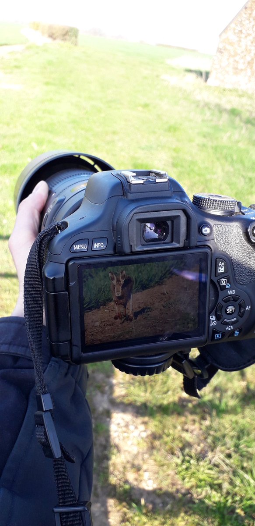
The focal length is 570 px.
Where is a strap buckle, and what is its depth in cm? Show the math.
Location: (47, 427)
Endpoints: (41, 394), (52, 458)
Size in the image = √((52 − 41)² + (458 − 394)²) = 65 px
Actual size ≈ 2.8 cm
Distance from the camera = focal length × actual size / size in the image = 570 × 2.8 / 65 = 24.6 cm
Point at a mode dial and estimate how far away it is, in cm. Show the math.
Location: (215, 203)
Endpoints: (192, 199), (235, 207)
Size in the image = √((235 − 192)² + (207 − 199)²) = 44 px
Actual size ≈ 2.3 cm
Distance from the camera = focal length × actual size / size in the image = 570 × 2.3 / 44 = 29.8 cm
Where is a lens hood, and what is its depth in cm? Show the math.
Location: (54, 166)
Endpoints: (16, 183), (98, 157)
Size in the image = √((98 − 16)² + (183 − 157)²) = 86 px
Actual size ≈ 6.4 cm
Distance from the camera = focal length × actual size / size in the image = 570 × 6.4 / 86 = 42.4 cm
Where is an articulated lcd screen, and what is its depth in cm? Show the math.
Location: (142, 300)
Endpoints: (81, 313), (205, 286)
Size in the image = √((205 − 81)² + (313 − 286)²) = 127 px
Actual size ≈ 6.2 cm
Distance from the camera = focal length × actual size / size in the image = 570 × 6.2 / 127 = 27.8 cm
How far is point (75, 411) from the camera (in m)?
0.287
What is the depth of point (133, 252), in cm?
26.8
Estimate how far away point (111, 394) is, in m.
0.445
